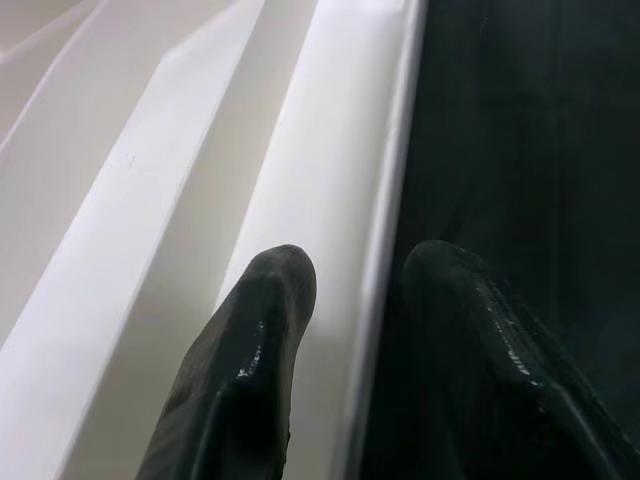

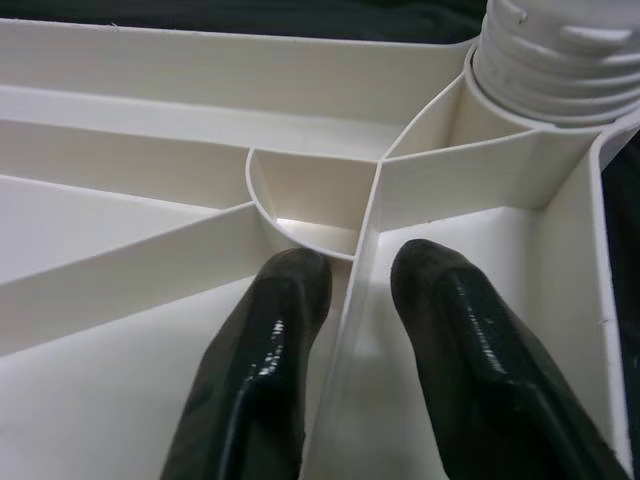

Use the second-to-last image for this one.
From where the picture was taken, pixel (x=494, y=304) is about sixty-six millimetres away.
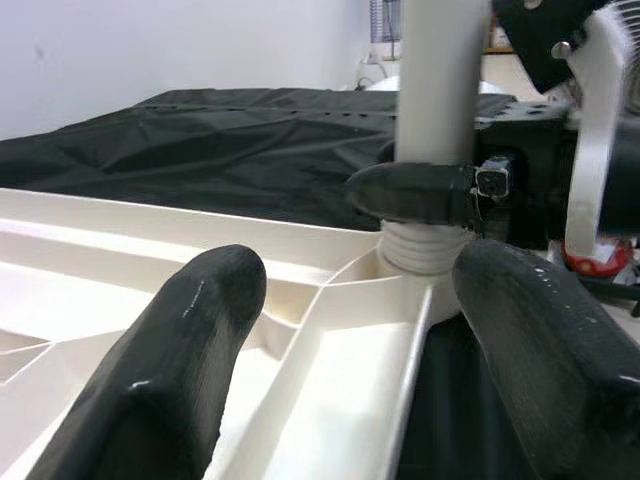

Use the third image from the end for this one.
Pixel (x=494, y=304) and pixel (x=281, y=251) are fifty millimetres apart.
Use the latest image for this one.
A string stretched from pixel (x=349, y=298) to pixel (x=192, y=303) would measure one hundred forty millimetres.
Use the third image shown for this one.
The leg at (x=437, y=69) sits one hundred seventy-four millimetres from the camera.
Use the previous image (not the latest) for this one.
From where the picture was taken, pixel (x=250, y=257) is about one hundred twenty-one millimetres away.
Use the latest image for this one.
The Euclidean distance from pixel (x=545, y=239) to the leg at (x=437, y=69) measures eighty-four millimetres.
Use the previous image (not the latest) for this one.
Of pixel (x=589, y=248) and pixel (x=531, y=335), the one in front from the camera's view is pixel (x=531, y=335).
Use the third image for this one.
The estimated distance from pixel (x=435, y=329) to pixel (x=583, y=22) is one hundred fifty-one millimetres.
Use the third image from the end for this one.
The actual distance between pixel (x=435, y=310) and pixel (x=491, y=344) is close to sixteen millimetres.
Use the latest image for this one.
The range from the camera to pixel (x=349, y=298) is two hundred two millimetres.
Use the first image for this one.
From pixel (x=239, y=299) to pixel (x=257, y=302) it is four millimetres.
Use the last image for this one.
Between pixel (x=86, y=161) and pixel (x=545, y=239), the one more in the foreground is pixel (x=545, y=239).
